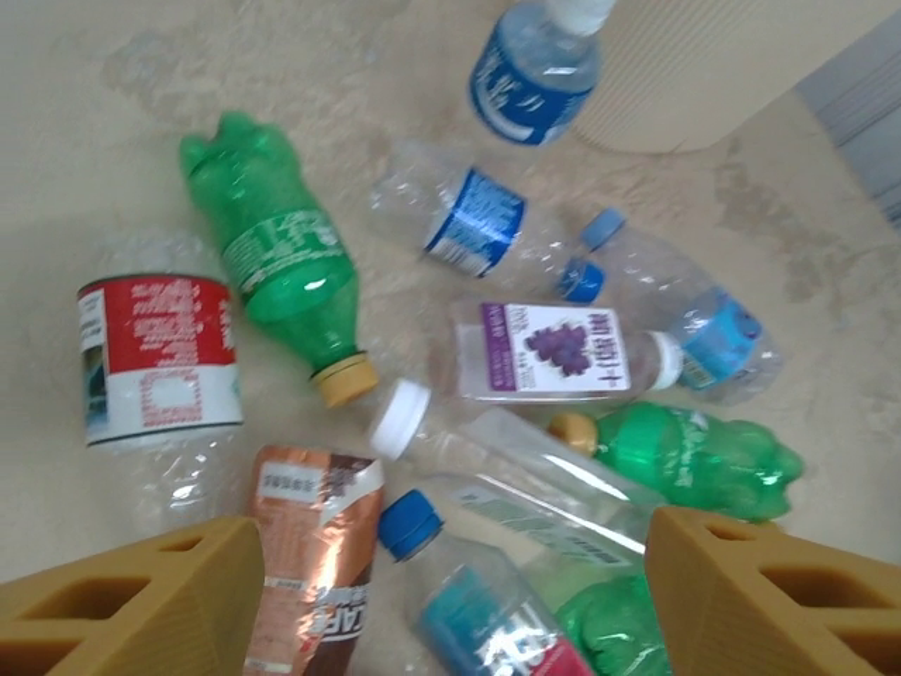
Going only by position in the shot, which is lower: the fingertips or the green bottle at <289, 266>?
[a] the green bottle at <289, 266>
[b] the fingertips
b
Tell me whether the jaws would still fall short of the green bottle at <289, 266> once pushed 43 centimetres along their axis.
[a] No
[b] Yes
a
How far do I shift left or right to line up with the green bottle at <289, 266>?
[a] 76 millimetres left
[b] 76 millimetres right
a
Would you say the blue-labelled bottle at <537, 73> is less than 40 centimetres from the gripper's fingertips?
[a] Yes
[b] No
a
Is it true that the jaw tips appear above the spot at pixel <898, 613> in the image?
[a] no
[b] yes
b
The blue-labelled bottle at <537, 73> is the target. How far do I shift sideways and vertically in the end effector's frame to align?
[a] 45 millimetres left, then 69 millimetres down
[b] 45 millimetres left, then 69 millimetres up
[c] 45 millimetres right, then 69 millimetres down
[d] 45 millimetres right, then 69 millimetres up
d
